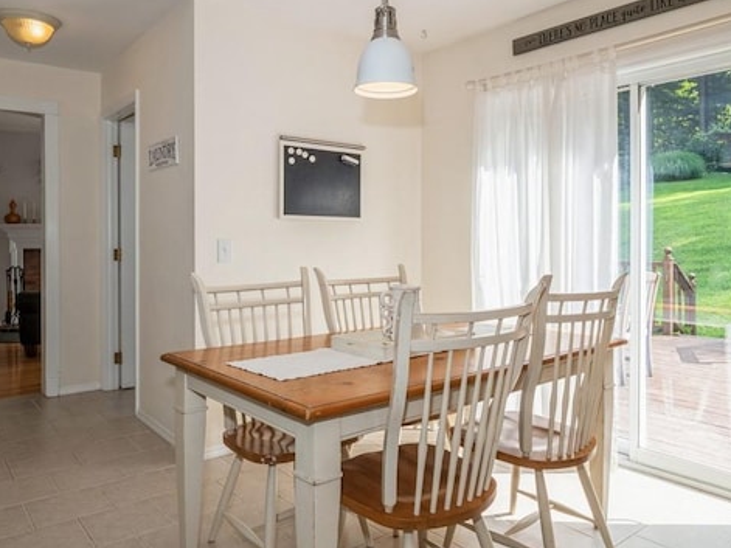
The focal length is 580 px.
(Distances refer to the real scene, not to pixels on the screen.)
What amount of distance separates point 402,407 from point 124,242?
3.65m

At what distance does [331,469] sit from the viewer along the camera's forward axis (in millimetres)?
1439

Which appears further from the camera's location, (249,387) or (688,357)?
(688,357)

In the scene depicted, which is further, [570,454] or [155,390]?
[155,390]

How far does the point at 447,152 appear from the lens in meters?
3.87

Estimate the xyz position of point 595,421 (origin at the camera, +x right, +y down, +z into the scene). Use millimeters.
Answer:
(823, 525, 2107)

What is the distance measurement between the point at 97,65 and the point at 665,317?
4.16m

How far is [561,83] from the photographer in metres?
3.05

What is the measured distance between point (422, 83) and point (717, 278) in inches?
89.0

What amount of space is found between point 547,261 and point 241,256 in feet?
5.53

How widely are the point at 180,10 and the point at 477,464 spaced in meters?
2.82

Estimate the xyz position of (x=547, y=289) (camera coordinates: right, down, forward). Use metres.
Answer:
(0.53, 0.04, 1.69)

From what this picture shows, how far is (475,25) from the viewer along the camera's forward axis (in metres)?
3.43

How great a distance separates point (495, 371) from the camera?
1605mm

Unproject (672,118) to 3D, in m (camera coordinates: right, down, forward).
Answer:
(1.55, -0.78, 2.87)

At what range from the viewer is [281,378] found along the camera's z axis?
5.54 feet

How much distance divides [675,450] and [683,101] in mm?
1732

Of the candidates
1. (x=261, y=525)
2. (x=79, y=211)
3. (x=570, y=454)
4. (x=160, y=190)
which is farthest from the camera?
(x=79, y=211)

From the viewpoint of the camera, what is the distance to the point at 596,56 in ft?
9.47

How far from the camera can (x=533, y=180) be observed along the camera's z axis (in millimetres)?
3221

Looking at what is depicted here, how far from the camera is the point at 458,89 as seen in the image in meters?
3.76

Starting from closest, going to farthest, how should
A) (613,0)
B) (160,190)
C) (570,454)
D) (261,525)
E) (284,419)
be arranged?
(284,419) < (570,454) < (261,525) < (613,0) < (160,190)

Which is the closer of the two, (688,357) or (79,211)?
(688,357)
